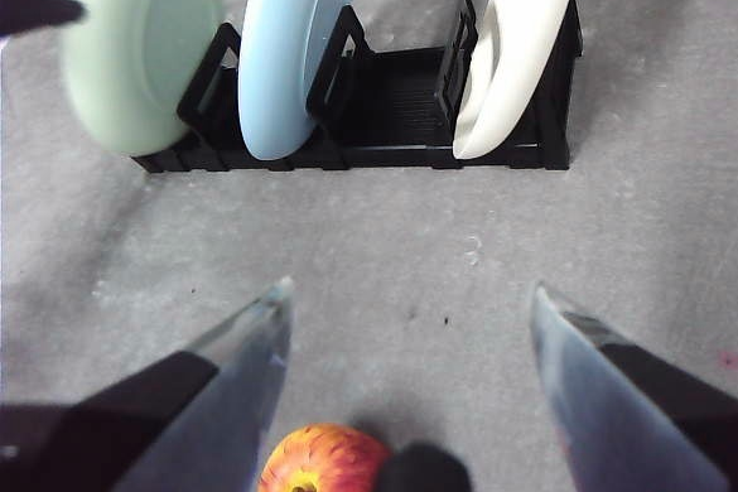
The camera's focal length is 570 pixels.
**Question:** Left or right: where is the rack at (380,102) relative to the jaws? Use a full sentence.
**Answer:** Relative to my fingers, the rack at (380,102) is on my left.

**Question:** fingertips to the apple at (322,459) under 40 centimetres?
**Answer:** yes

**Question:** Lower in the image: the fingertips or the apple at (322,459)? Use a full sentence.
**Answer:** In the image, the apple at (322,459) appears lower than the fingertips.

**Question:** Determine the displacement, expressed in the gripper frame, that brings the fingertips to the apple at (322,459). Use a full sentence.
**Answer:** In gripper coordinates, the offset from the fingertips to the apple at (322,459) is 0.045 metres left, 0.157 metres down and 0.101 metres forward.

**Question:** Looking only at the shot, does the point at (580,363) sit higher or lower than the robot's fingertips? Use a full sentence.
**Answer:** In the shot, the point at (580,363) appears lower than the robot's fingertips.

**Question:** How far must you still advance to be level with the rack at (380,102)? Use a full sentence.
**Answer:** Looking down the gripper's axis, the fingertips are behind the rack at (380,102) by 0.372 metres.

